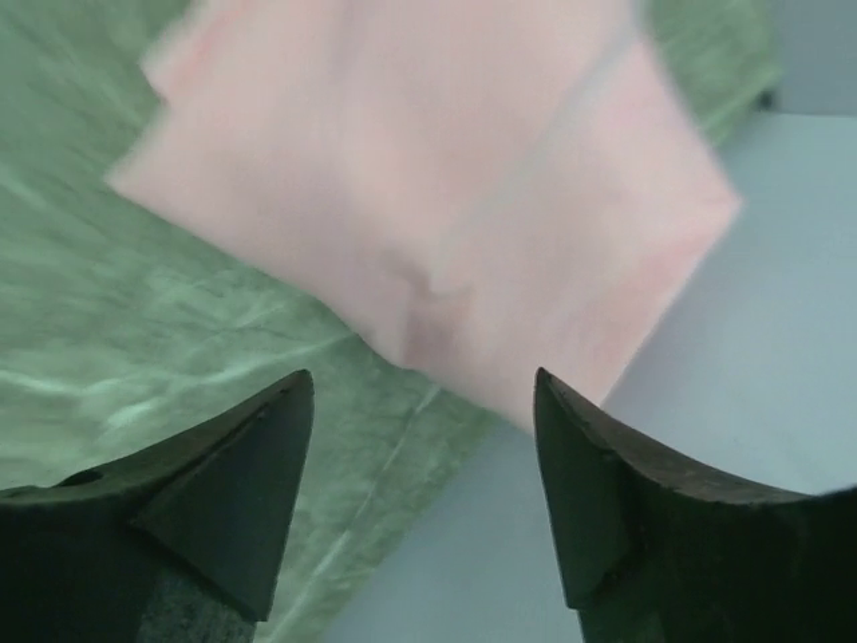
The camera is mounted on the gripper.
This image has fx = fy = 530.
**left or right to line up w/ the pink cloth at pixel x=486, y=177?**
Relative to my fingers, the pink cloth at pixel x=486, y=177 is on my right.

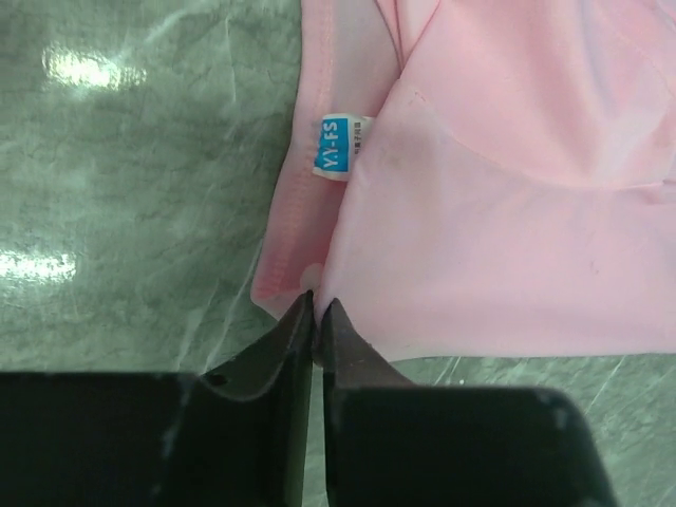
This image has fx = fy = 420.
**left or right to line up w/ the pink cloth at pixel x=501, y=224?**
Relative to my fingers, the pink cloth at pixel x=501, y=224 is on my right.

